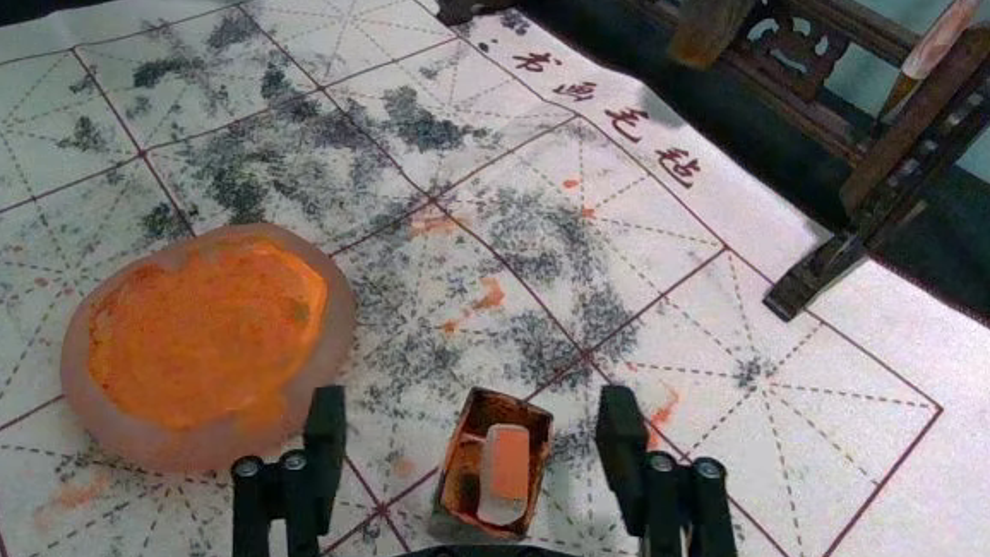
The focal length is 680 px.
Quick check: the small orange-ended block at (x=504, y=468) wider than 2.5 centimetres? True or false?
False.
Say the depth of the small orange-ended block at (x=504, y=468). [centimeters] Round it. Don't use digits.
Sixteen centimetres.
